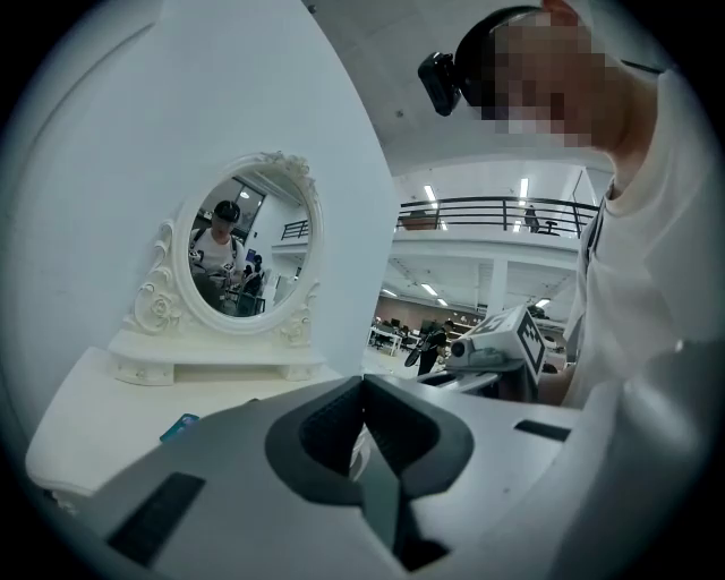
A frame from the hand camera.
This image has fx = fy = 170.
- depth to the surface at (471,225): 286.9 cm
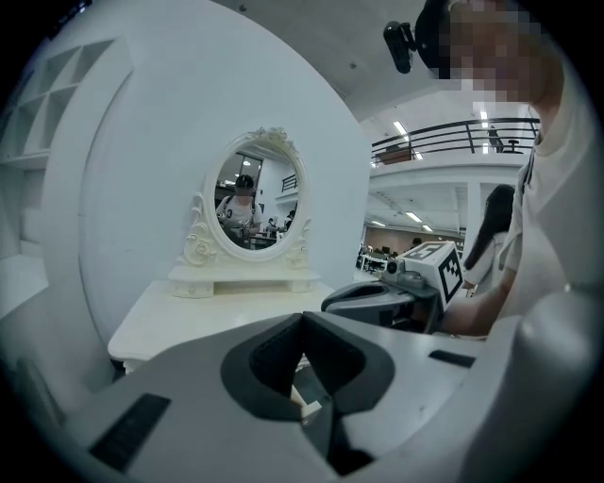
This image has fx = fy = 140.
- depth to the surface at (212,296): 52.6 cm
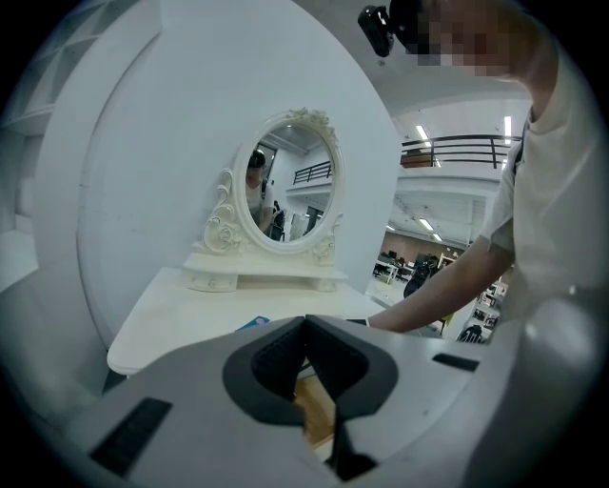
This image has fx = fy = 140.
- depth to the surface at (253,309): 42.3 cm
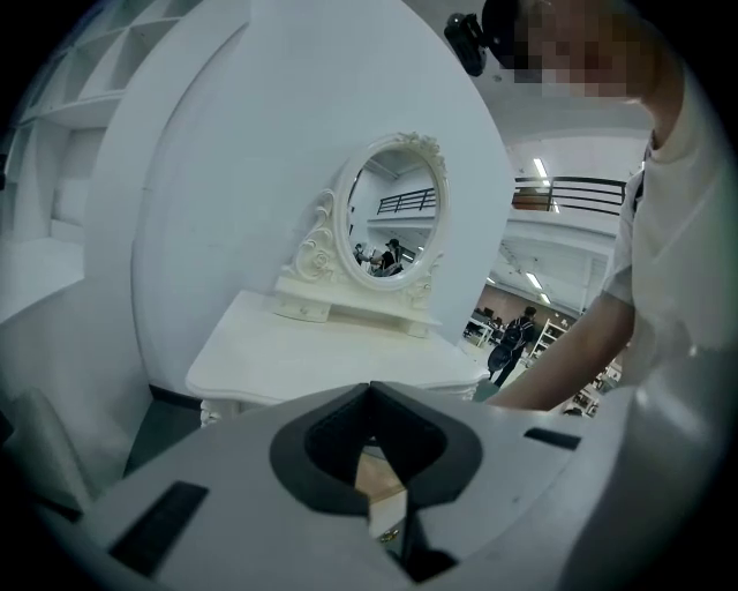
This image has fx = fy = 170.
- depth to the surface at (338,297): 59.6 cm
